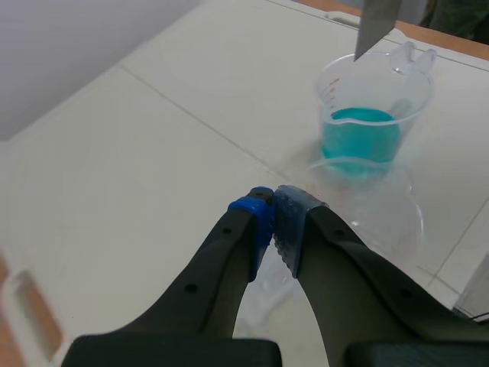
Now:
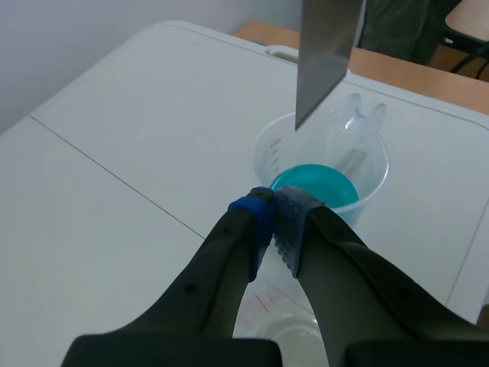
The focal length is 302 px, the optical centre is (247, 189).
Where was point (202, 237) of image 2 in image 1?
[262, 164]
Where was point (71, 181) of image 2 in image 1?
[151, 117]
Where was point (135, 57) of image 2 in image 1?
[205, 19]
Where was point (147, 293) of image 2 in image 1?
[215, 203]
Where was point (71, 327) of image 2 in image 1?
[153, 223]
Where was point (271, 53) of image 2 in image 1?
[330, 17]
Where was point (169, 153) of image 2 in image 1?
[235, 98]
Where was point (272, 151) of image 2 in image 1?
[331, 89]
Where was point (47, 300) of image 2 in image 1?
[134, 203]
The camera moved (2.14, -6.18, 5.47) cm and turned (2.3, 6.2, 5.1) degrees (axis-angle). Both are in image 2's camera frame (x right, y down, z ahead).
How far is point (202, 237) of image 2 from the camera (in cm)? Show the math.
Same point in image 1: (262, 164)
Lens distortion: small
Corrected for the turn = (262, 164) rotated by (-2.3, -6.2, -5.1) degrees = (228, 176)
Parallax in y = 176 - 237 = -61 px
Pixels from centre = 176 - 189 = -13 px
Depth = (focal length × move down - pixels from centre × move ahead) / parallax = (302 × (-6.18) - (-13) × 5.47) / (-61) = (-1866.36 - (-71.11)) / (-61) = -1795.25 / (-61) = 29.4 cm
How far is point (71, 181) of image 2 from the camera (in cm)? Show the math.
Same point in image 1: (151, 117)
Lens distortion: small
Corrected for the turn = (151, 117) rotated by (-2.3, -6.2, -5.1) degrees = (109, 137)
Parallax in y = 137 - 181 = -44 px
Pixels from centre = 137 - 189 = -52 px
Depth = (focal length × move down - pixels from centre × move ahead) / parallax = (302 × (-6.18) - (-52) × 5.47) / (-44) = (-1866.36 - (-284.44)) / (-44) = -1581.92 / (-44) = 36.0 cm
